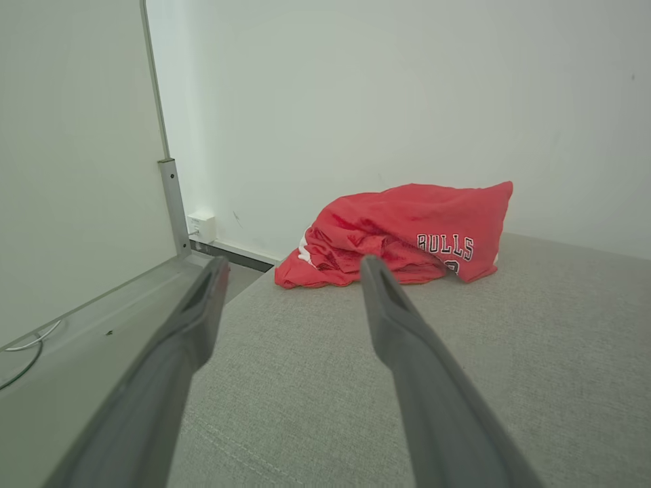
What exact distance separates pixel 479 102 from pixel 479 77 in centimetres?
4.3

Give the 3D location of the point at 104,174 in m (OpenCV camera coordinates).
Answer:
(-0.511, -0.163, 0.706)

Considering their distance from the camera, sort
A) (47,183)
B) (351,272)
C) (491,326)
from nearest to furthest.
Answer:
(491,326) → (351,272) → (47,183)

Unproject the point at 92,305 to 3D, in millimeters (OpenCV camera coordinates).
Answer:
(-636, 167, 817)

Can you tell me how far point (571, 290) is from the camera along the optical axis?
37.3 centimetres

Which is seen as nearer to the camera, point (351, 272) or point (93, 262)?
point (351, 272)

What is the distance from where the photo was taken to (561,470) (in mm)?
214

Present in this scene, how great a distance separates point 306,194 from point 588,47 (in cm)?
59.8

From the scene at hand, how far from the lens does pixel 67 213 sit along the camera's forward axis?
2.130 feet

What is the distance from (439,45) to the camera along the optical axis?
648 millimetres

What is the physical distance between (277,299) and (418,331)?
12.06 inches

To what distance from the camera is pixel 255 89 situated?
82.6 centimetres

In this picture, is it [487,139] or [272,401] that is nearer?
[272,401]

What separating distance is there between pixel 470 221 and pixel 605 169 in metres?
0.418

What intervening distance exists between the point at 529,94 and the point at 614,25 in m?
0.143

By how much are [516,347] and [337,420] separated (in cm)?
17.4

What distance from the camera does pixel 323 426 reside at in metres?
0.242

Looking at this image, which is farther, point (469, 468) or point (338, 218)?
point (338, 218)

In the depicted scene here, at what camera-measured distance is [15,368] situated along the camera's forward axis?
667mm

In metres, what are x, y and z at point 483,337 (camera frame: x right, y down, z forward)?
(0.145, 0.086, 0.313)

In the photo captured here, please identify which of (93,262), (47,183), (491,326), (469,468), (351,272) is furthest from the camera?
(93,262)

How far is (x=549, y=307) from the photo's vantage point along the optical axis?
13.69 inches

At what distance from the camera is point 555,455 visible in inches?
8.79
